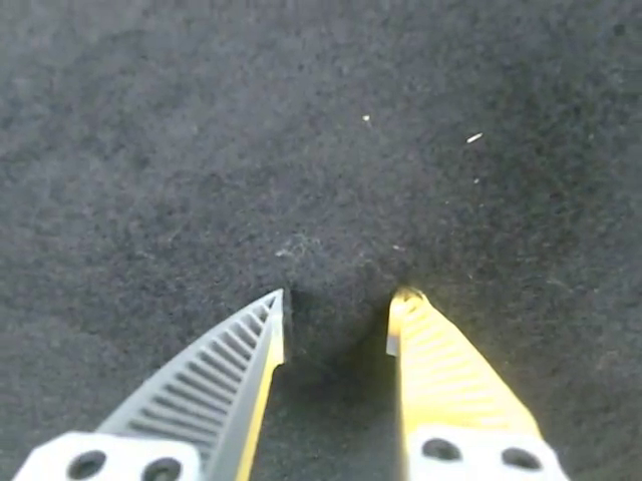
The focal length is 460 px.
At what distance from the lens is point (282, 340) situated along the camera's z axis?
0.11 metres

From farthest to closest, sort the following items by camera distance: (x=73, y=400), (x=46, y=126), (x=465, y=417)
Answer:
(x=73, y=400)
(x=46, y=126)
(x=465, y=417)

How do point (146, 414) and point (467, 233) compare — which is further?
point (467, 233)

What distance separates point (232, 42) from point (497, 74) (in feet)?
0.18

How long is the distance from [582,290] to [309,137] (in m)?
0.08

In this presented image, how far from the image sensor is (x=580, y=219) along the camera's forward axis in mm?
107

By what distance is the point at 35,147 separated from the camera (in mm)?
100

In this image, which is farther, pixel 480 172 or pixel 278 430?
pixel 278 430

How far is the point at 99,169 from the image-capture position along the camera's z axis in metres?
0.10

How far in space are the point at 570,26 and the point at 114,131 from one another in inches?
3.76

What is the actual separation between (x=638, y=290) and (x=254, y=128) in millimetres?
103

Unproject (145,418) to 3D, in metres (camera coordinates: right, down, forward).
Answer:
(-0.029, 0.033, 0.082)

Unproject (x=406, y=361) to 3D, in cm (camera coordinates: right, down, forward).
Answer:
(1.9, 2.5, 9.2)

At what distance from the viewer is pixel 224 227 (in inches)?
4.24

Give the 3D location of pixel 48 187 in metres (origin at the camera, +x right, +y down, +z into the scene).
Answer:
(-0.059, -0.011, 0.104)

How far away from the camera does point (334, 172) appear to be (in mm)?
102

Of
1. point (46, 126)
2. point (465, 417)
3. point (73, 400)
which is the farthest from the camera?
point (73, 400)

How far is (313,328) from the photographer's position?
11.9 centimetres

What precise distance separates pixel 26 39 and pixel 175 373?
73 mm

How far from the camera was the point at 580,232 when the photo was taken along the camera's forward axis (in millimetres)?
108

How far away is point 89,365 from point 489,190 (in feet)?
0.37

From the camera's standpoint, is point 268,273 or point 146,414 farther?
point 268,273

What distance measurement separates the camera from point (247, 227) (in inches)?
4.24
